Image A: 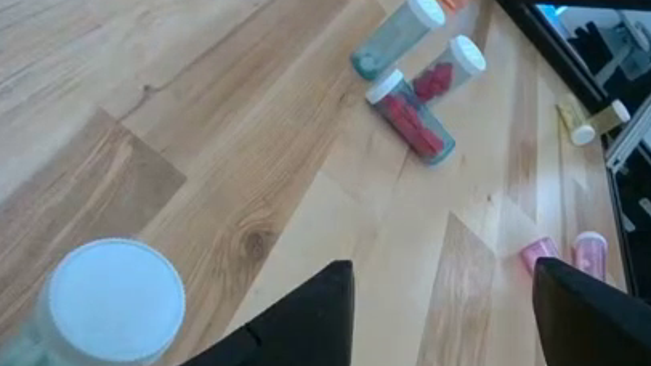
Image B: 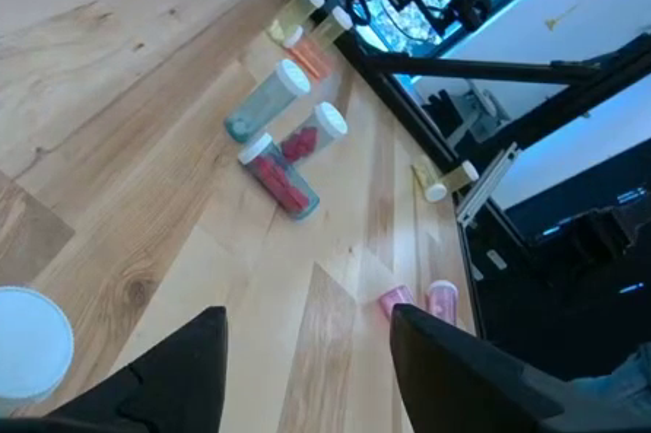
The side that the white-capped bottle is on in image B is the left.
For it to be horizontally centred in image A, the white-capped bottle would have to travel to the right.
